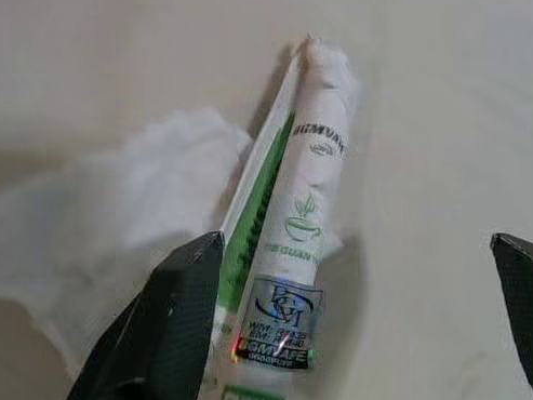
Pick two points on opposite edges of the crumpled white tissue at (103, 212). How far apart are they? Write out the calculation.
Physical span ≈ 7.2 cm
Edge pixels: (16, 303), (203, 109)
Apparent span = √((203 − 16)² + (303 − 109)²) = 269 px
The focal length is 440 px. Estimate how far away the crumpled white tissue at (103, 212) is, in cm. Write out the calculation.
Depth = focal length × physical span ÷ apparent span = 440 × 7.2 ÷ 269 = 11.8 cm
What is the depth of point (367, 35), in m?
0.185
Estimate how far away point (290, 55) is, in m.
0.167
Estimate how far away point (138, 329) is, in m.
0.071
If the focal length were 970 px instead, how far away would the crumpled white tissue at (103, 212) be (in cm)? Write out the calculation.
Depth = focal length × physical span ÷ apparent span = 970 × 7.2 ÷ 269 = 26.0 cm
